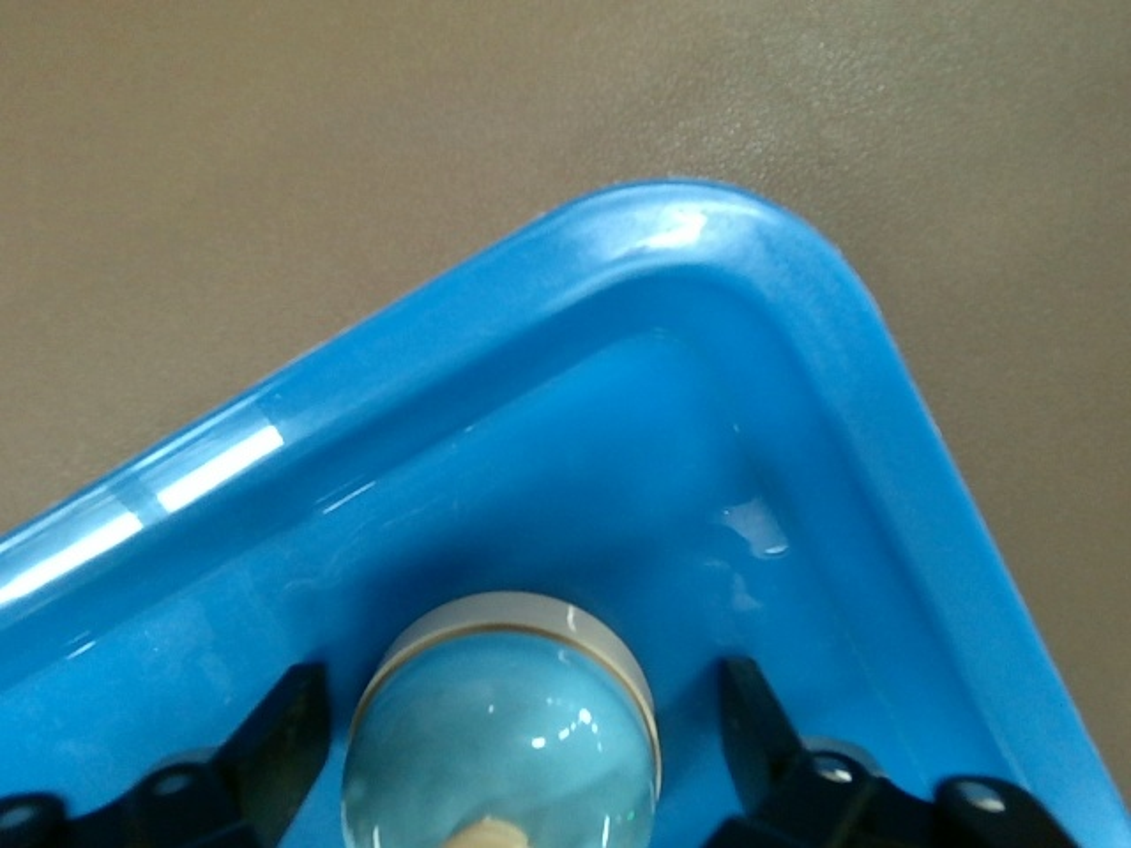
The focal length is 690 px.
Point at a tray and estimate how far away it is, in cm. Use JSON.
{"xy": [743, 302], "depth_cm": 11.2}
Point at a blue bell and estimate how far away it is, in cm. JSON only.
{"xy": [504, 753], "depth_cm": 11.3}
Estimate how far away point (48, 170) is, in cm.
13.6
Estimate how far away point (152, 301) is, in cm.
13.9
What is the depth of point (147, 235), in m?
0.14
